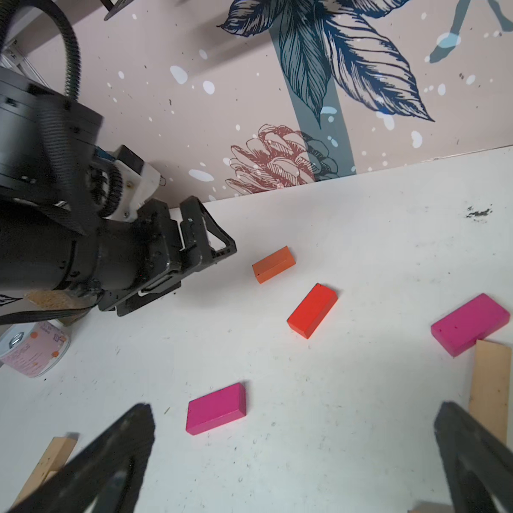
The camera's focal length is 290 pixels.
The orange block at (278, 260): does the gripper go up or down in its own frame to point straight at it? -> For pointing at the orange block at (278, 260), the required vertical shift in the end effector's frame is down.
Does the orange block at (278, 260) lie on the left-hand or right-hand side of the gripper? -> Left, as far as I can tell.
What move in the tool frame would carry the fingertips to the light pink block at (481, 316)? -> Go 16.8 centimetres right, 7.7 centimetres down and 15.0 centimetres forward.
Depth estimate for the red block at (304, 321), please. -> It's 33.2 centimetres away.
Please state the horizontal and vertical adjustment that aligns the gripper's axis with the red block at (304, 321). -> The sideways and vertical offset from the gripper's axis to the red block at (304, 321) is 0.9 centimetres right and 12.6 centimetres down.
